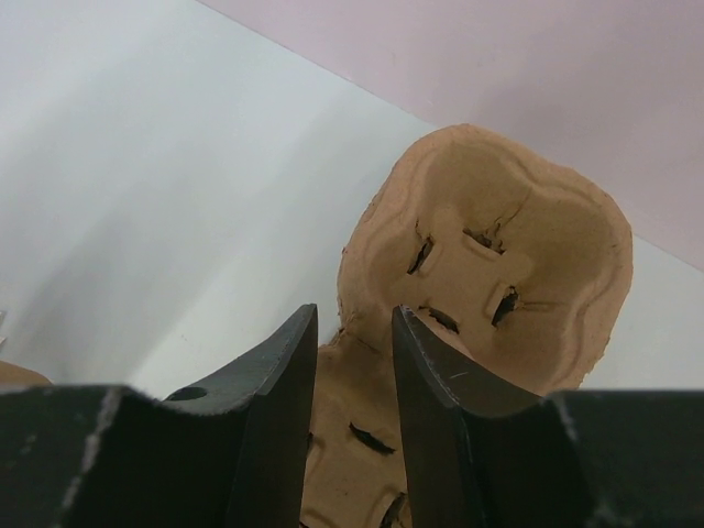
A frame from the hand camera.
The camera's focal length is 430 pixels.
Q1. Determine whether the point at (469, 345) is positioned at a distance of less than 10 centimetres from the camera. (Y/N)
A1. N

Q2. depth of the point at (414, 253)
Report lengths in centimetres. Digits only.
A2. 19.7

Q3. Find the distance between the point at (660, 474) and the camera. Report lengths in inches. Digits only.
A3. 1.2

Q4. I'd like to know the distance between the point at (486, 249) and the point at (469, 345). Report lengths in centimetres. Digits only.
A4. 4.7

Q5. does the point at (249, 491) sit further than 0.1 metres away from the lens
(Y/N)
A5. N

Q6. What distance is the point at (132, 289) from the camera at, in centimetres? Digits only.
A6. 29.3

